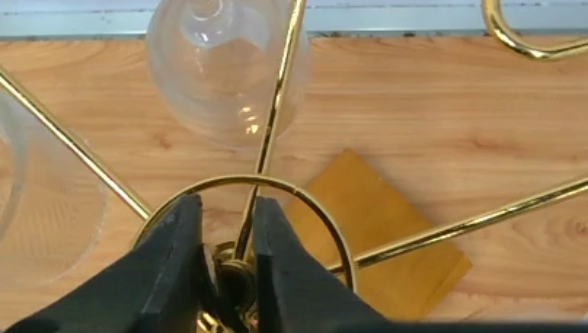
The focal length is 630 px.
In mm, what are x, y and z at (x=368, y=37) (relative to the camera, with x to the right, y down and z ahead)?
(59, -105, 504)

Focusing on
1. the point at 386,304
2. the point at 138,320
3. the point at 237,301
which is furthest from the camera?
the point at 386,304

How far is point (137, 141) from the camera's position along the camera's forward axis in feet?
1.612

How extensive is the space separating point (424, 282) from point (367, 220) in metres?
0.057

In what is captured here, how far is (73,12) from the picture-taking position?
52.0 centimetres

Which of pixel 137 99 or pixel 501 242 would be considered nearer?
pixel 501 242

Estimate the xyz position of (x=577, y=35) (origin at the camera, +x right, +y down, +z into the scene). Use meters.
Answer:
(0.222, -0.104, 0.502)

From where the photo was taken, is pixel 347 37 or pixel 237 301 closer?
pixel 237 301

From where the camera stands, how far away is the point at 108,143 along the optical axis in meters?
0.492

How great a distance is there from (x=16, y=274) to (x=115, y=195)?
0.315 ft

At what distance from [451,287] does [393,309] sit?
0.044 meters

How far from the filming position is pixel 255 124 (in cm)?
49.0

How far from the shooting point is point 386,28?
0.507 meters

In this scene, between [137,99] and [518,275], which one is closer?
[518,275]

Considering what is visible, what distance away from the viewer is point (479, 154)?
47.8 centimetres

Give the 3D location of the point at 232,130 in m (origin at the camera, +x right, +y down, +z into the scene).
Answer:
(-0.049, -0.029, 0.488)

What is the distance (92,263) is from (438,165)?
27.2 centimetres

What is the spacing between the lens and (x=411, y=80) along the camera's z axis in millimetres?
494

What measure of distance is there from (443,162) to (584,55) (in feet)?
0.457

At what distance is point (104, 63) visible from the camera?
50.8 centimetres

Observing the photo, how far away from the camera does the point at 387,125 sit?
0.486 m

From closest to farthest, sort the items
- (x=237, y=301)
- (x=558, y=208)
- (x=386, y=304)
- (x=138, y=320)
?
(x=138, y=320) < (x=237, y=301) < (x=386, y=304) < (x=558, y=208)
